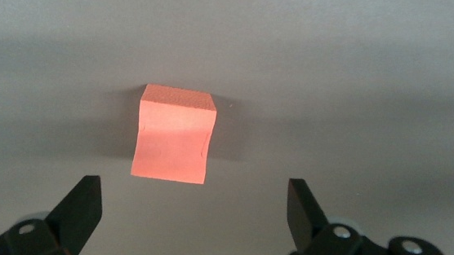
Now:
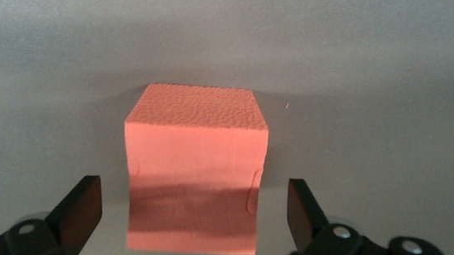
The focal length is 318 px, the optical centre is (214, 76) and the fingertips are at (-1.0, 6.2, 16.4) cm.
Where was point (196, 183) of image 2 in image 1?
[175, 137]
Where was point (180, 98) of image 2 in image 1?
[168, 92]
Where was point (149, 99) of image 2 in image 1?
[150, 91]
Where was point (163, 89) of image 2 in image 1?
[157, 87]
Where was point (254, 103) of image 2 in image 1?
[210, 99]
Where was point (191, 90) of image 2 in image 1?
[174, 90]
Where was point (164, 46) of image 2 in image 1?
[159, 62]
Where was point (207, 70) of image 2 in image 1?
[185, 79]
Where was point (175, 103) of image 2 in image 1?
[165, 94]
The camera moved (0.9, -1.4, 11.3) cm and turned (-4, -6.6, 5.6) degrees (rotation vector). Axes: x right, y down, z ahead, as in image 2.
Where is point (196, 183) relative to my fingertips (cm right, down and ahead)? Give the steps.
In image 1: (175, 137)
Lens distortion: small
Corrected for the turn = (175, 137) rotated by (4, 6.6, -5.6) degrees = (217, 116)
Disparity in y = 116 - 183 = -67 px
Pixels from centre = 116 - 76 = 40 px
Depth = (focal length * move down - pixels from centre * move ahead) / disparity = (318 * (-1.4) - 40 * 11.3) / (-67) = (-445.2 - 452) / (-67) = -897.2 / (-67) = 13.4 cm
Right of the camera = (x - centre x) * depth / focal length = (196 - 214) * 13.4 / 318 = -0.8 cm
Down from the camera = (y - centre y) * depth / focal length = (183 - 76) * 13.4 / 318 = 4.5 cm
Offset = (right, down, depth) - fingertips = (-0.8, 4.5, 13.4) - (-1.0, 6.2, 16.4) = (0.2, -1.7, -3.0) cm
Is that point where the fingertips would close? no
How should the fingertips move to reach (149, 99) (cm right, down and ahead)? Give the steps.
In image 1: (150, 91)
Lens distortion: small
Corrected for the turn = (150, 91) rotated by (4, 6.6, -5.6) degrees = (188, 73)
Disparity in x = 188 - 149 = 39 px
Pixels from centre = 188 - 214 = -26 px
Depth = (focal length * move right - pixels from centre * move ahead) / disparity = (318 * 0.9 - (-26) * 11.3) / 39 = (286.2 - (-293.8)) / 39 = 580 / 39 = 14.9 cm
Right of the camera = (x - centre x) * depth / focal length = (149 - 214) * 14.9 / 318 = -3.0 cm
Down from the camera = (y - centre y) * depth / focal length = (99 - 76) * 14.9 / 318 = 1.1 cm
Offset = (right, down, depth) - fingertips = (-3.0, 1.1, 14.9) - (-1.0, 6.2, 16.4) = (-2.0, -5.1, -1.5) cm
Is that point where the fingertips would close? no
